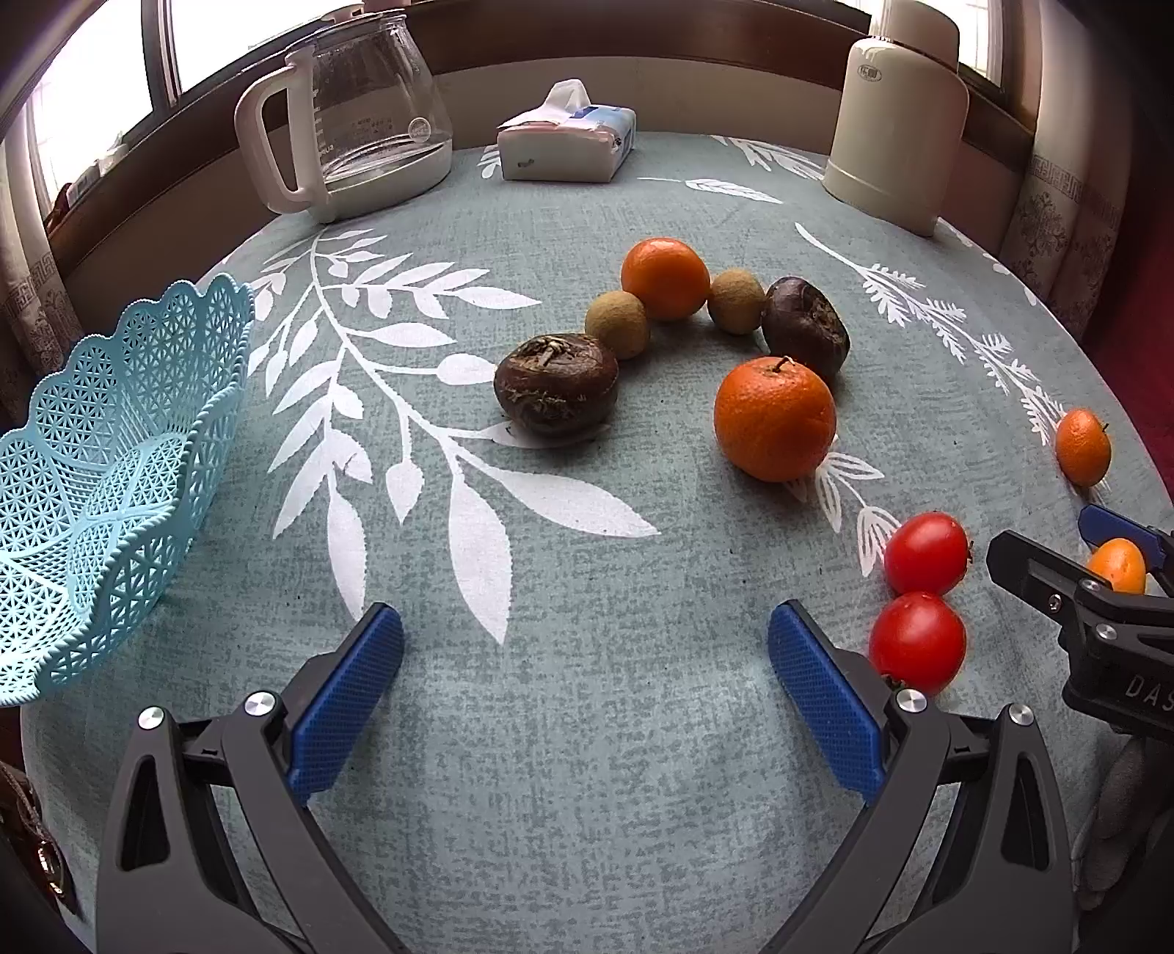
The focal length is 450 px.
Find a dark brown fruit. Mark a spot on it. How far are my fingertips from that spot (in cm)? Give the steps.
Where the fingertips would meet: pixel (581, 599), depth: about 13.1 cm
Dark brown fruit: pixel (556, 385), depth: about 13.5 cm
Ahead = object depth - fingertip depth = 13.5 - 13.1 = 0.4 cm
Right of the fingertips: about -0.8 cm
Down from the fingertips: about -6.4 cm
Distance = sqrt(ahead^2 + right^2 + down^2) = sqrt(0.4^2 + (-0.8)^2 + (-6.4)^2) = 6.5 cm
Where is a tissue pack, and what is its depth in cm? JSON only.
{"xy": [569, 140], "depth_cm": 27.2}
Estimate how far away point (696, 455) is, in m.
0.14
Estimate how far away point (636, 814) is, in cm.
8.1
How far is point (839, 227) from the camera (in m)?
0.25
